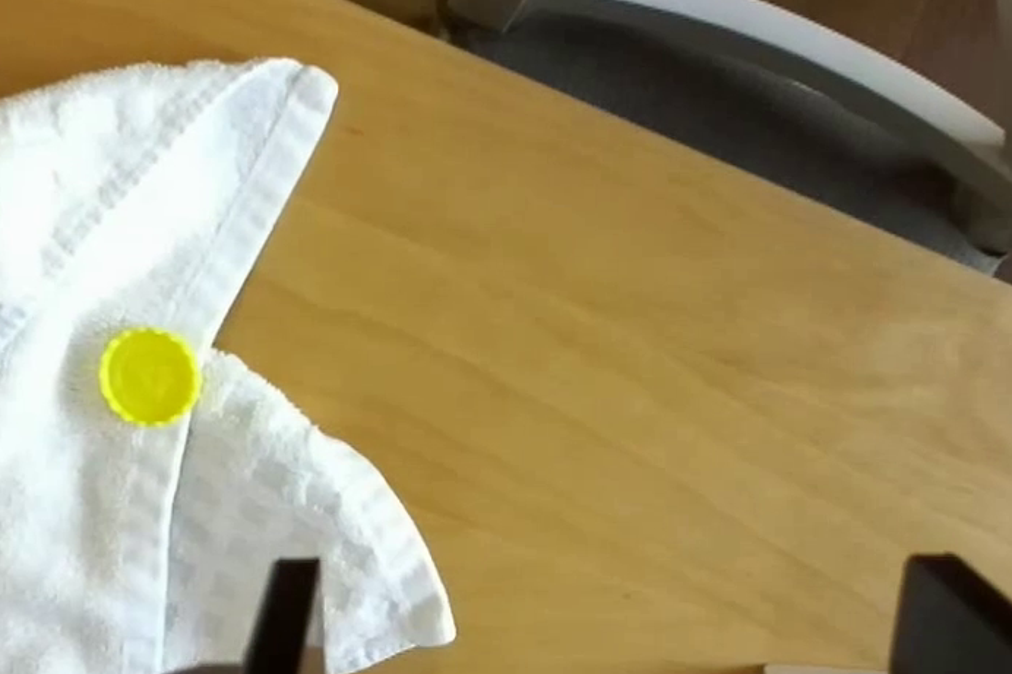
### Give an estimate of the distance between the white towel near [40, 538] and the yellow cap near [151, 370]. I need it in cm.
6.9

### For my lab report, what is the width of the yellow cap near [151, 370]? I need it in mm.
32

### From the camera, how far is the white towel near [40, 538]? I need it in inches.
13.7

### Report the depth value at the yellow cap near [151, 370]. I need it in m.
0.333

